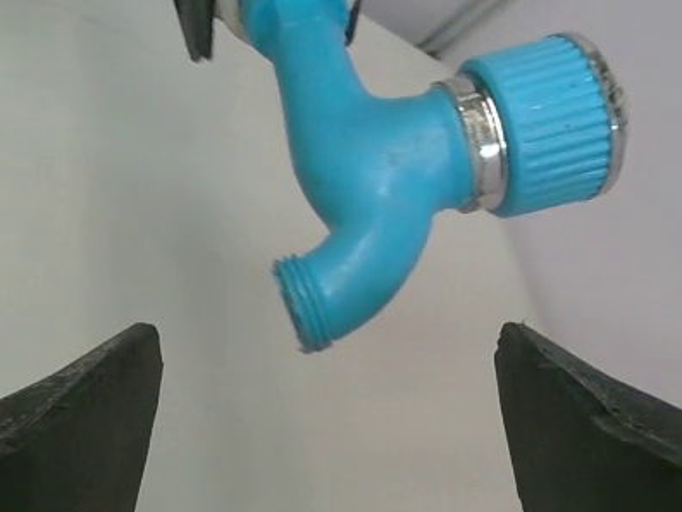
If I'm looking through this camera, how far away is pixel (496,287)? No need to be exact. 30 inches.
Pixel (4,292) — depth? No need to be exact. 14 inches.
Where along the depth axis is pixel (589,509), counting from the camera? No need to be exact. 4 inches.
